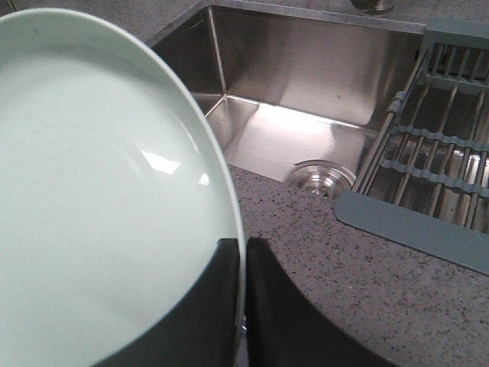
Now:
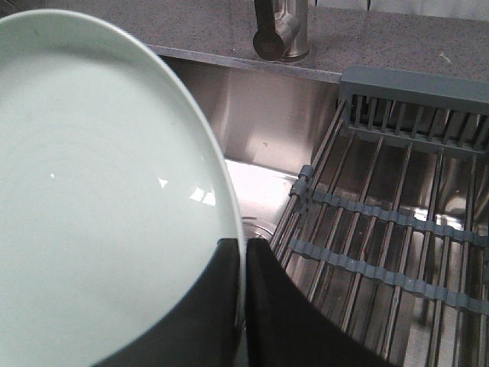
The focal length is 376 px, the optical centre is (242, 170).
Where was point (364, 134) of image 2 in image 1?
[440, 82]
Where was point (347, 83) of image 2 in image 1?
[432, 32]
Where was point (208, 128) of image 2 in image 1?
moved
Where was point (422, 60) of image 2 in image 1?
out of view
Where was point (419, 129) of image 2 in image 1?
out of view
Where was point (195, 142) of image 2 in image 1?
moved
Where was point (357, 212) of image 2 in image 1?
[437, 140]
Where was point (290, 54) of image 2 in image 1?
[377, 8]
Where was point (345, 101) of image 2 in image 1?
[427, 50]
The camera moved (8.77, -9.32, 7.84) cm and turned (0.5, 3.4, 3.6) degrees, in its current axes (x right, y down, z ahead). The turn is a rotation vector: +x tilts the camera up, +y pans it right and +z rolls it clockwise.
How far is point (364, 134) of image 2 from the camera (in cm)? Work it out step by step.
Same point in image 1: (440, 82)
Lens distortion: small
Corrected for the turn = (440, 82) rotated by (-0.5, -3.4, -3.6) degrees = (406, 77)
Disparity in y = 77 − 134 = -57 px
Pixels from centre = 77 − 170 = -93 px
Depth = (focal length × move down − pixels from centre × move ahead) ÷ disparity = (376 × (-9.32) − (-93) × 7.84) ÷ (-57) = (-3504.32 − (-729.12)) ÷ (-57) = -2775.2 ÷ (-57) = 48.7 cm
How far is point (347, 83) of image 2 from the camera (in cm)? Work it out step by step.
Same point in image 1: (432, 32)
Lens distortion: small
Corrected for the turn = (432, 32) rotated by (-0.5, -3.4, -3.6) degrees = (396, 29)
Disparity in y = 29 − 83 = -54 px
Pixels from centre = 29 − 170 = -141 px
Depth = (focal length × move down − pixels from centre × move ahead) ÷ disparity = (376 × (-9.32) − (-141) × 7.84) ÷ (-54) = (-3504.32 − (-1105.44)) ÷ (-54) = -2398.88 ÷ (-54) = 44.4 cm
